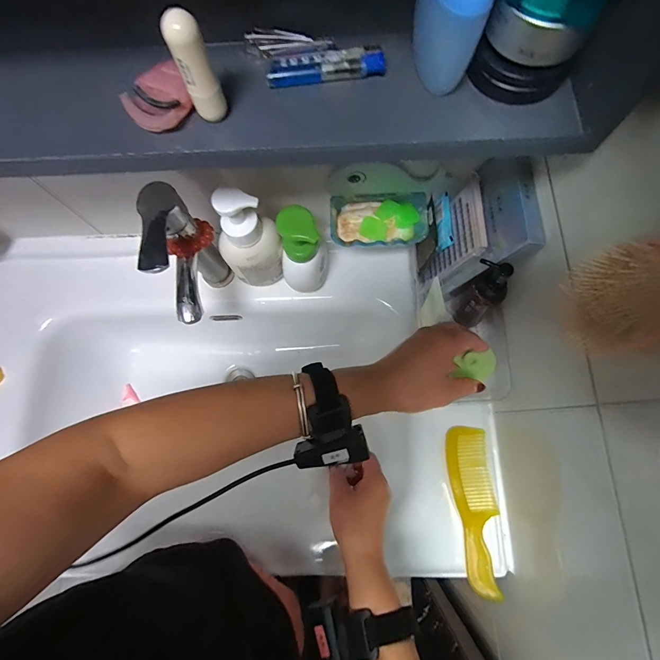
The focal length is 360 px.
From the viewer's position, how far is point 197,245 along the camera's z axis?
0.454 m

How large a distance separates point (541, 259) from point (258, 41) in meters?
0.332

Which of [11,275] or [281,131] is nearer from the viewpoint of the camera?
[281,131]

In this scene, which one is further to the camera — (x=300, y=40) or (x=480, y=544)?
(x=480, y=544)

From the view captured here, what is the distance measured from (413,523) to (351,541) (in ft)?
0.565

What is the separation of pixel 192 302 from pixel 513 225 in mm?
392

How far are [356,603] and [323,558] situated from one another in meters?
0.160

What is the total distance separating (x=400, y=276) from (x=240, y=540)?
1.539 ft

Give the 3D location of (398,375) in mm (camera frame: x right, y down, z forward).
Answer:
(63, 42, 328)

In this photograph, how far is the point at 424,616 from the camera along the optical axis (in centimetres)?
118.0

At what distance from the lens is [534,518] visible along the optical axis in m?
0.492

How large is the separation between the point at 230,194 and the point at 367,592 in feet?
1.383

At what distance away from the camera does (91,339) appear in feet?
2.103

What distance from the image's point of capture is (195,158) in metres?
0.260

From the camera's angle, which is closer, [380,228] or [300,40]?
[300,40]

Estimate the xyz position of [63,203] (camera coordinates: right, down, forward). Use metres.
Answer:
(-0.389, -0.184, 0.520)

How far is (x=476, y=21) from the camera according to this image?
20.9 centimetres

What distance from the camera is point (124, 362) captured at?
26.70 inches

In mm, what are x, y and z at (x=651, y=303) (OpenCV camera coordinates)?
(212, -17, 235)

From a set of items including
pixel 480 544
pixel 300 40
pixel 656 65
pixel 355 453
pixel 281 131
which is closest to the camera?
pixel 656 65

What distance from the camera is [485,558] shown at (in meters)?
0.458

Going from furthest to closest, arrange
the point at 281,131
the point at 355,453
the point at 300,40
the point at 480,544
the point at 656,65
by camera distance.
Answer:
the point at 480,544 → the point at 355,453 → the point at 281,131 → the point at 300,40 → the point at 656,65

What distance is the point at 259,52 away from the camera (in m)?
0.269
